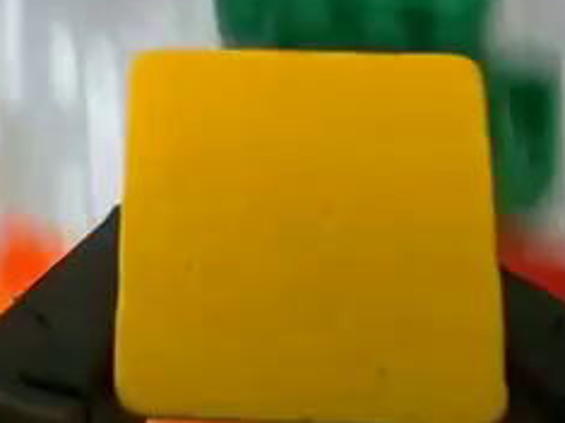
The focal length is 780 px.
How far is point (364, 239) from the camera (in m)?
0.063
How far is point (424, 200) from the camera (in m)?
0.064
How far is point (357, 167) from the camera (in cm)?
6.5
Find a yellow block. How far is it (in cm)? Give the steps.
Location: (311, 308)
Edges: (122, 233), (494, 244)
Apparent span = √((494 − 122)² + (244 − 233)²) = 372 px
True span ≈ 3.0 cm
Distance from the camera = focal length × true span ÷ apparent span = 780 × 3.0 ÷ 372 = 6.3 cm
